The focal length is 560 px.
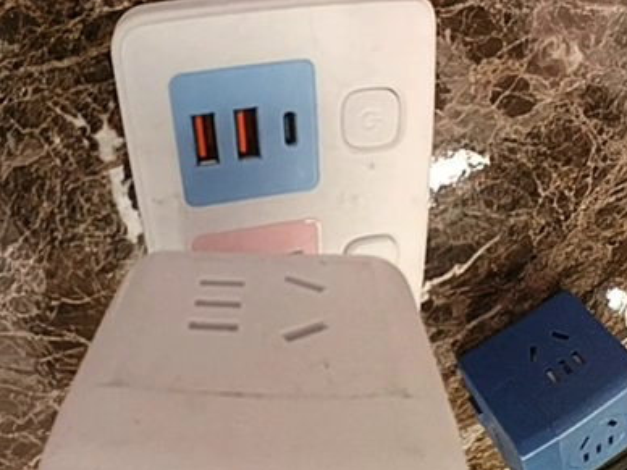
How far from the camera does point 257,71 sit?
121 millimetres

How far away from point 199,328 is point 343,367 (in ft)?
0.074

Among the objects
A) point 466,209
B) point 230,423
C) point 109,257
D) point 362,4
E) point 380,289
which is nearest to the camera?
point 230,423

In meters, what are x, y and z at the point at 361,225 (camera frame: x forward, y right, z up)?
(0.149, 0.013, 0.003)

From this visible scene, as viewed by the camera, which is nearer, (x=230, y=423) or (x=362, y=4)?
(x=230, y=423)

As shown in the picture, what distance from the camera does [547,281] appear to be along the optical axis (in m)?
0.227

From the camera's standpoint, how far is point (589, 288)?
23.8cm

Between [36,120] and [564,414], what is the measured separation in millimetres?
204

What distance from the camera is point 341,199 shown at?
144mm

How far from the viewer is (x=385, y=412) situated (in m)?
0.070

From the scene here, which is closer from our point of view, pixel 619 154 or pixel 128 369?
pixel 128 369

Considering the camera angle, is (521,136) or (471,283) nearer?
(521,136)

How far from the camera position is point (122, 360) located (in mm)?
74

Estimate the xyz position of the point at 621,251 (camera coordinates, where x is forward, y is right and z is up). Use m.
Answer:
(0.233, 0.144, -0.009)

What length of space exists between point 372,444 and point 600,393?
16.1 cm

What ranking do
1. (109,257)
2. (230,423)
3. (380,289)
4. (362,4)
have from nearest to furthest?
(230,423)
(380,289)
(362,4)
(109,257)

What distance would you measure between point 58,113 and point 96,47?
0.022 m

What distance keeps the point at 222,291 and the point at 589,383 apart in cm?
16.3

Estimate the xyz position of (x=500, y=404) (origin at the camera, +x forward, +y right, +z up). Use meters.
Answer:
(0.203, 0.074, -0.066)

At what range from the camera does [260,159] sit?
13.2 cm

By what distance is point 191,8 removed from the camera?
11.2cm

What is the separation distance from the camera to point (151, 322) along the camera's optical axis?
0.083 metres

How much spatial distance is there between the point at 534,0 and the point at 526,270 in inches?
4.24
